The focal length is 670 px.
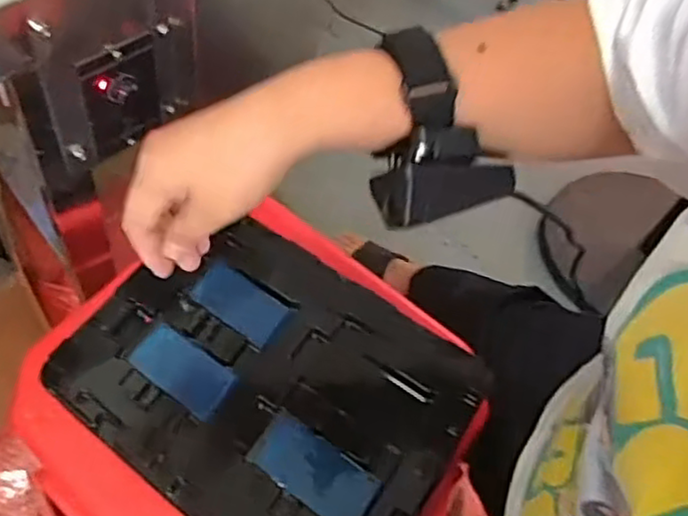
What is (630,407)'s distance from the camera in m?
0.289

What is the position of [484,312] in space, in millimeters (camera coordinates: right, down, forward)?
(134, 50, 729)

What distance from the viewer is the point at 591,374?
16.77 inches

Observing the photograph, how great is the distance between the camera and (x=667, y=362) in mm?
275

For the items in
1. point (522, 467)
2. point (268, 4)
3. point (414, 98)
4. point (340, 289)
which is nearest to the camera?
point (414, 98)

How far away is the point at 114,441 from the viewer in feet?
1.603

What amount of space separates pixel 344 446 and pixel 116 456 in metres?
0.165

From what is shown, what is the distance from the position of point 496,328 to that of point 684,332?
445 millimetres

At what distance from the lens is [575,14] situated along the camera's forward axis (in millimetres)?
348

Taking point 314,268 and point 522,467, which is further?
point 314,268

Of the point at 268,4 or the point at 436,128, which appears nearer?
the point at 436,128

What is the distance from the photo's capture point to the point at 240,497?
481mm

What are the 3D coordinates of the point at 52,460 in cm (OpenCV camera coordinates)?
(-22.0, 15.1, 49.4)

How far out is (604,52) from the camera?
342mm

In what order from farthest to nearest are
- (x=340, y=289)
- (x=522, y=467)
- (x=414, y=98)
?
(x=340, y=289)
(x=522, y=467)
(x=414, y=98)

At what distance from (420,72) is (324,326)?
0.266m

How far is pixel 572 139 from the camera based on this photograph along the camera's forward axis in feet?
1.222

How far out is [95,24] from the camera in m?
0.395

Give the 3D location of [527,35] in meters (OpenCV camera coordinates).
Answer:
(0.087, -0.109, 0.339)

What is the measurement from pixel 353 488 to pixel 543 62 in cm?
31.1

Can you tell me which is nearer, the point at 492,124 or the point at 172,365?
the point at 492,124

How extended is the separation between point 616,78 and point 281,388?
1.038ft

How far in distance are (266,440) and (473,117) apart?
0.919 ft
